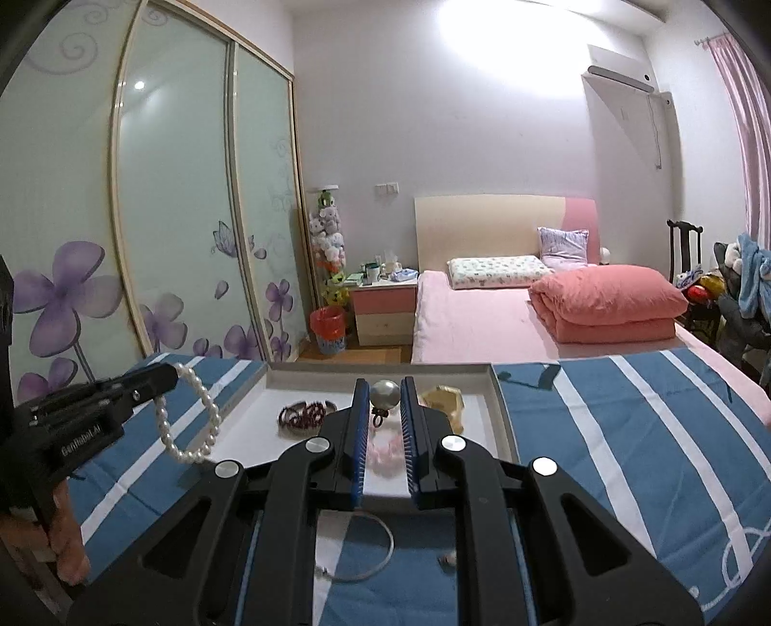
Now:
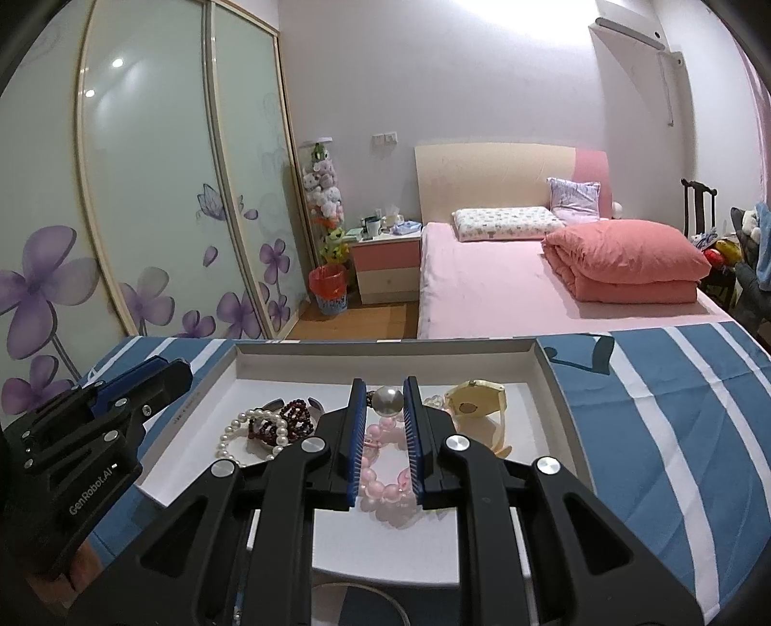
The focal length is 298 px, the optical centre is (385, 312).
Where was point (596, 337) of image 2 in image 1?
[546, 365]
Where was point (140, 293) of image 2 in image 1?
[157, 315]
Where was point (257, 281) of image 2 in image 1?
[262, 317]
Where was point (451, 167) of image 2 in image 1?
[448, 218]
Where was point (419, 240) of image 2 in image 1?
[416, 286]
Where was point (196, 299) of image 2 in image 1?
[207, 328]
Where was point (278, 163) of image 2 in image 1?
[287, 206]
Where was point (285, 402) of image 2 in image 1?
[307, 404]
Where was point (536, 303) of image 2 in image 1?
[518, 345]
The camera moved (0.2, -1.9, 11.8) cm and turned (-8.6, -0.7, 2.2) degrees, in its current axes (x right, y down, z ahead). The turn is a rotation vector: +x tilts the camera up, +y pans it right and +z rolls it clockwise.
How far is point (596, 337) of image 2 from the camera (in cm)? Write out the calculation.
Same point in image 1: (546, 365)
Lens distortion: too large to triangulate
Depth ≈ 28.6 cm
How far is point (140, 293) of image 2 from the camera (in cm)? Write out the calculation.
Same point in image 1: (157, 315)
Lens distortion: too large to triangulate
Depth ≈ 81.0 cm
